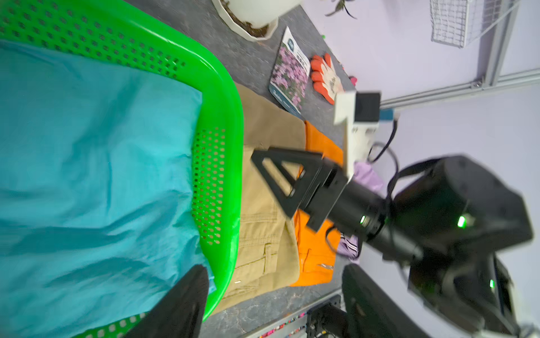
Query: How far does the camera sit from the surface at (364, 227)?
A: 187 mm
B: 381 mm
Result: A
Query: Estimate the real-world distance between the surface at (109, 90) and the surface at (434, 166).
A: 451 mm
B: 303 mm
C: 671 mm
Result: B
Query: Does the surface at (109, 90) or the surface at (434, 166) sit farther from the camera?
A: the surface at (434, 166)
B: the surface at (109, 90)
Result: B
